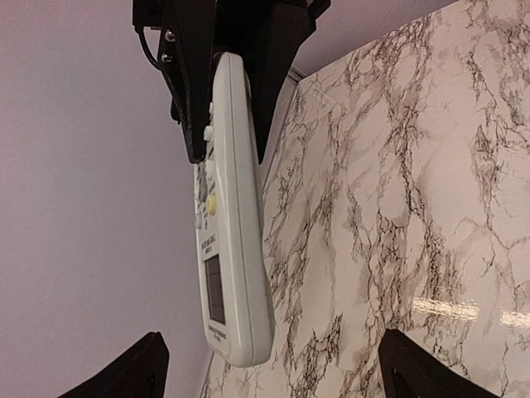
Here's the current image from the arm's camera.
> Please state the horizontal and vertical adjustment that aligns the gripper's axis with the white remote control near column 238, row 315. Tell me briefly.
Translate 1.1 centimeters to the left and 2.1 centimeters up.
